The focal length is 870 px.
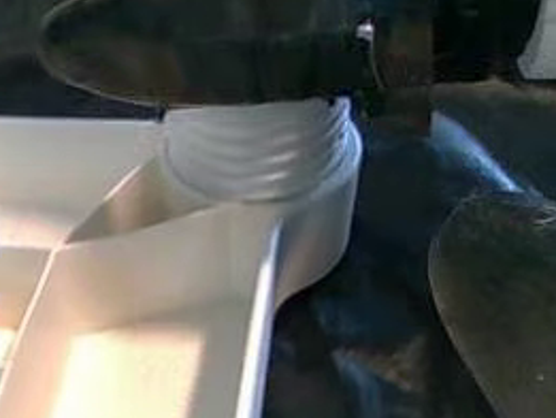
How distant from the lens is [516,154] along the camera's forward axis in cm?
29.3

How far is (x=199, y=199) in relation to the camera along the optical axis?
226mm

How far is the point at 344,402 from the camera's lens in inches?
8.28

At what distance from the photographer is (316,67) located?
0.607 ft

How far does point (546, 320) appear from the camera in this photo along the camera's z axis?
85mm

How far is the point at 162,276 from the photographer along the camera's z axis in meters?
0.215

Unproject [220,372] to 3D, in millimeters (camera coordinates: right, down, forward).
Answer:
(-14, 38, 204)

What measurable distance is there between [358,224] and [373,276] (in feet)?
0.070

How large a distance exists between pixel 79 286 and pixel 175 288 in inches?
0.94

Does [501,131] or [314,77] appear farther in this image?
[501,131]

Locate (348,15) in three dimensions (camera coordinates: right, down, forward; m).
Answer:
(0.014, -0.040, 0.180)

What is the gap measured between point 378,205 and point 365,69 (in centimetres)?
8.6

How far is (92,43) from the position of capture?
186 mm

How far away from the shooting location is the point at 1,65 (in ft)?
1.054

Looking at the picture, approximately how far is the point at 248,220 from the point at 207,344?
0.033 metres

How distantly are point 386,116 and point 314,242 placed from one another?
2.14 inches

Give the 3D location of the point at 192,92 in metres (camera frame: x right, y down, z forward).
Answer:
(-0.019, -0.026, 0.192)

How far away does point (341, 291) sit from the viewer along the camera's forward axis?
0.782 ft

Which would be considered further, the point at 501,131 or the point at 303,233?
the point at 501,131

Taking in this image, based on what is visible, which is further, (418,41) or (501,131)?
(501,131)
